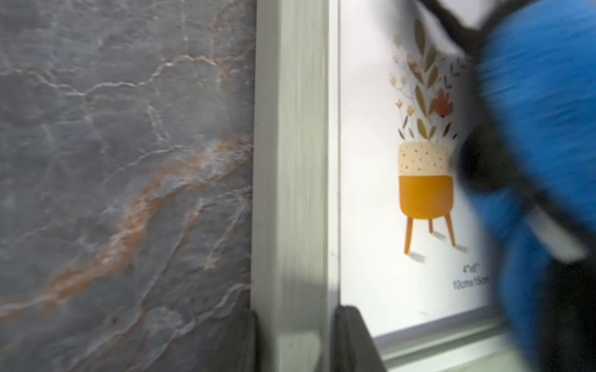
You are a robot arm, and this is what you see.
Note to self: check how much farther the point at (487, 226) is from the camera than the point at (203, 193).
About 5.7 centimeters.
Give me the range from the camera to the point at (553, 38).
That's 9.9 centimeters.
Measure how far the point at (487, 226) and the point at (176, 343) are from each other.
My estimate is 13.7 centimeters.
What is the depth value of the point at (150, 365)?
9.1 centimeters, roughly.
